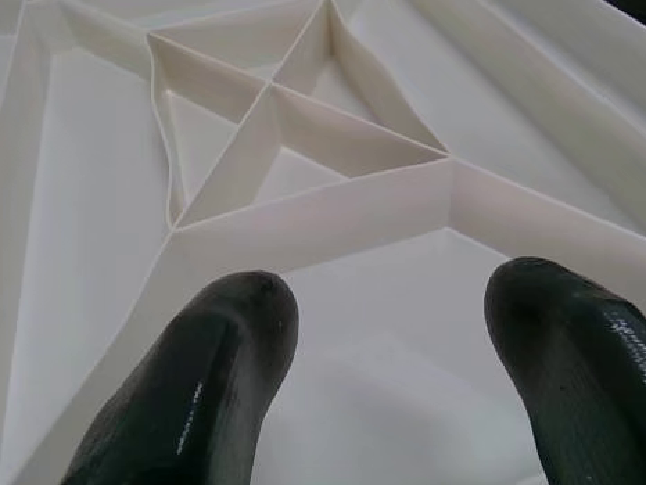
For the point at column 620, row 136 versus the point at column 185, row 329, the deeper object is the point at column 620, row 136.
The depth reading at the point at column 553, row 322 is 0.08 m.
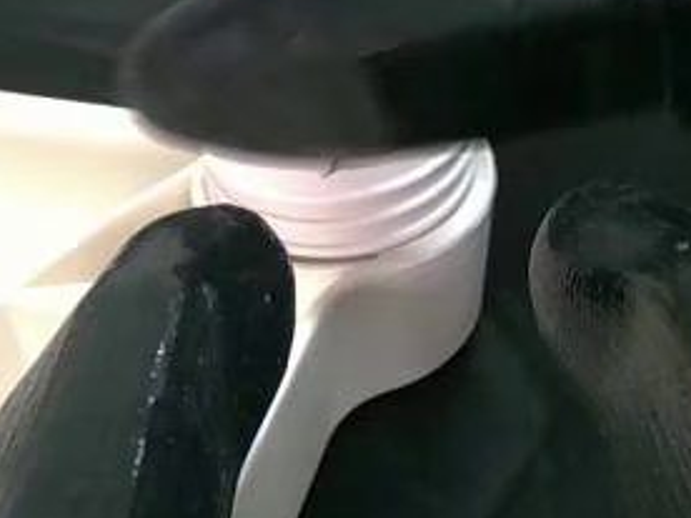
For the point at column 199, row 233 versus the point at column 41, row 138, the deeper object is the point at column 41, row 138.
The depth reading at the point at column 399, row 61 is 0.12 m.
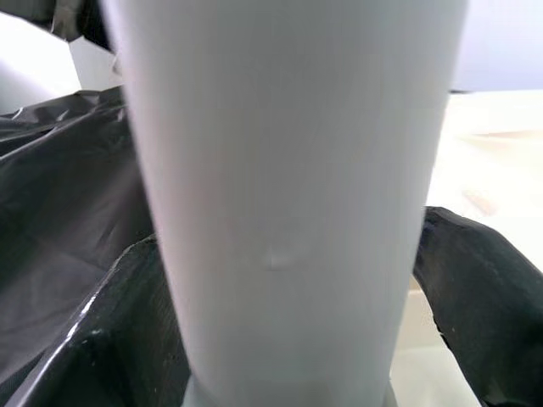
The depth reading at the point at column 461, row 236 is 0.07 m.
